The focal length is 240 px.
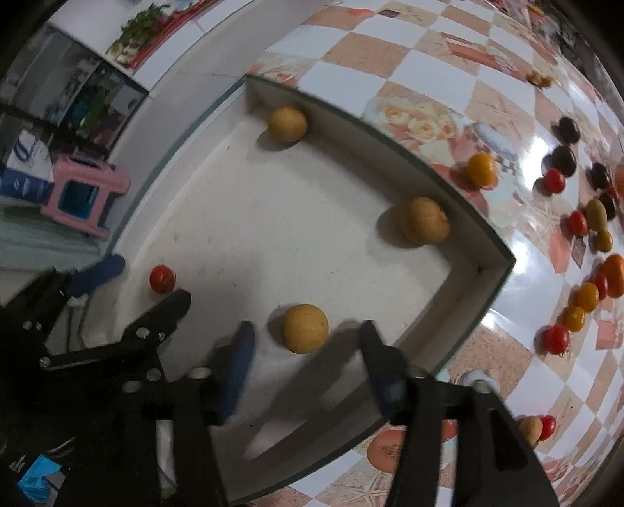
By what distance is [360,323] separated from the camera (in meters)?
0.132

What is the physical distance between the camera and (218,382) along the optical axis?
0.235ft

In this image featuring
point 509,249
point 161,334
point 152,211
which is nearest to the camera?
point 509,249

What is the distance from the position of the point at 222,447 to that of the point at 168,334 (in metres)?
0.110

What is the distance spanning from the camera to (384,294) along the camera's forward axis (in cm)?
13.1

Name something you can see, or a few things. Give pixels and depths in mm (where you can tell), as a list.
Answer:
- table (390, 59)
- tan round fruit (305, 328): 112 mm

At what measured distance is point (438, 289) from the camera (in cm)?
12.4

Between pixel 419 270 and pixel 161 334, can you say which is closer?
pixel 161 334

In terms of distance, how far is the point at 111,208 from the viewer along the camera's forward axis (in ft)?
3.277

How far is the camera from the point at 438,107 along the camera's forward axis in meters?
0.132

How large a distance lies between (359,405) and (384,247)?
9.6 cm

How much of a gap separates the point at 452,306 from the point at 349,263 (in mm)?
69

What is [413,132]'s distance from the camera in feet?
0.447

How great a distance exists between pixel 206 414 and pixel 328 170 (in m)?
0.144

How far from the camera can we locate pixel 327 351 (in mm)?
134

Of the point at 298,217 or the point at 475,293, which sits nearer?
the point at 475,293

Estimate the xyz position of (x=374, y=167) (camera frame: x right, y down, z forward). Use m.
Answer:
(0.042, -0.061, 0.135)

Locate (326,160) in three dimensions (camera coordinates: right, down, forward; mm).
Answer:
(13, -69, 145)
